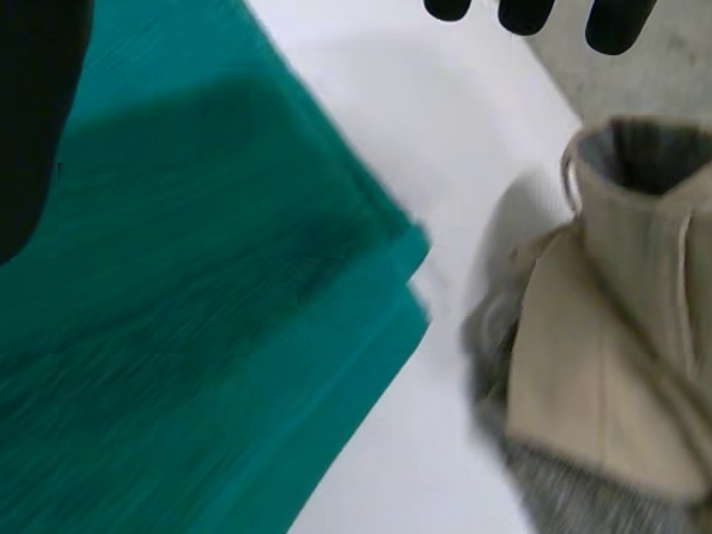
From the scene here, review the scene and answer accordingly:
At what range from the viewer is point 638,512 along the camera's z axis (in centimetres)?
23.6

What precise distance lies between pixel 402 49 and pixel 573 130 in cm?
26.5

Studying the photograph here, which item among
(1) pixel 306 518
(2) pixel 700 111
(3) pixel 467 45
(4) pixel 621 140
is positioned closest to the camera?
(1) pixel 306 518

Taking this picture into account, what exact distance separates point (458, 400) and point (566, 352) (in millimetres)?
51

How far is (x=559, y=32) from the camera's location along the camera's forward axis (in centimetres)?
56.4

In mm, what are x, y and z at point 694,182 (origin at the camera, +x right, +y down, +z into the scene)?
(141, -35, 245)

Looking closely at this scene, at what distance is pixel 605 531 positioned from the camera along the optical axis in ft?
0.788

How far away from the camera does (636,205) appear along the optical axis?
0.652 feet

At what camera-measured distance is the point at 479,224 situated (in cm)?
33.5

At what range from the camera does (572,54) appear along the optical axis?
0.567 m

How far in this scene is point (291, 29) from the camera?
286 mm

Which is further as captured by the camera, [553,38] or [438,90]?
[553,38]

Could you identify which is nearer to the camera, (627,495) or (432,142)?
(627,495)

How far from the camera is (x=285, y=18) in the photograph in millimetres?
286

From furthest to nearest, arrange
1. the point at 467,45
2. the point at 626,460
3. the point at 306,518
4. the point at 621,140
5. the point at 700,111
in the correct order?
the point at 700,111, the point at 467,45, the point at 621,140, the point at 626,460, the point at 306,518

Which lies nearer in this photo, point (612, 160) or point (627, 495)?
point (627, 495)

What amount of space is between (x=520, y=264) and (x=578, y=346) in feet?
0.195

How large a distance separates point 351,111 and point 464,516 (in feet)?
0.619

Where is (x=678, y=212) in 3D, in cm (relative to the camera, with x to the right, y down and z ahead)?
(9.9, -1.7, 18.2)

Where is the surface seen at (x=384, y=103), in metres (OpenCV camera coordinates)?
(0.015, -0.090, 0.318)

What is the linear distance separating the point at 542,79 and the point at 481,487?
0.438m

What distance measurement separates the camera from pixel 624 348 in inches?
8.78

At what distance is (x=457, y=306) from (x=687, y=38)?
0.407 meters
